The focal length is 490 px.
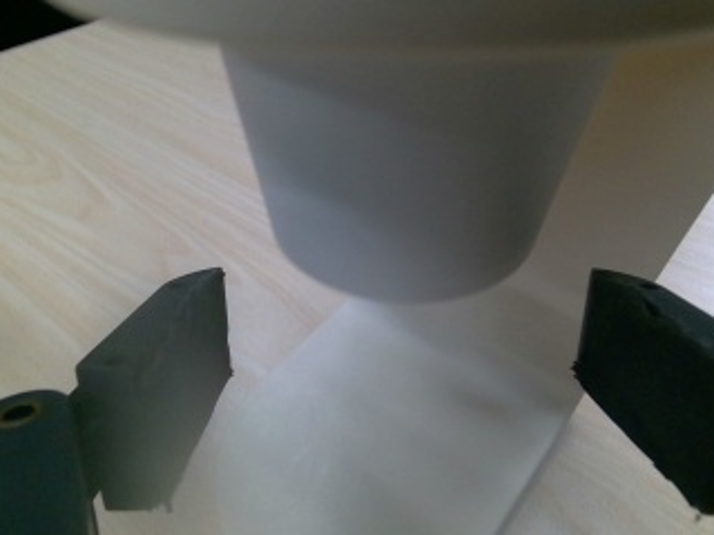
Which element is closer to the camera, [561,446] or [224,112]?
[561,446]

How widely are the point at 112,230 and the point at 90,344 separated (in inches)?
3.15

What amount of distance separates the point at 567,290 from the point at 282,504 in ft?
0.398

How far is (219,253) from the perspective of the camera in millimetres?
263

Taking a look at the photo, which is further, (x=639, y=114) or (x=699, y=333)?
(x=639, y=114)

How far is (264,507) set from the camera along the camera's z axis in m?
0.164

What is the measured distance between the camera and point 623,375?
0.084m

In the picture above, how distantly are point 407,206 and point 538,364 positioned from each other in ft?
0.373

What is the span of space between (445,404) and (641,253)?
3.47 inches

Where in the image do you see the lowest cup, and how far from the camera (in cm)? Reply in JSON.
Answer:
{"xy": [413, 168], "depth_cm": 9.7}

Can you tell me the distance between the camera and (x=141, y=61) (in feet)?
1.431

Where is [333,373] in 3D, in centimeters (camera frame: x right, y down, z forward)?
(-0.9, 4.3, 19.8)

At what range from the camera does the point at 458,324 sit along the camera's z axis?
0.203 meters

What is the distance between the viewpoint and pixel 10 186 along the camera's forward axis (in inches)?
12.15

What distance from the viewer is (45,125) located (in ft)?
1.176

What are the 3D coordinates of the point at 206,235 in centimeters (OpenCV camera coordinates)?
(-8.4, -1.8, 27.3)

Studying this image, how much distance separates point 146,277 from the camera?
25.1 centimetres

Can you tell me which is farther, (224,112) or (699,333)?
(224,112)
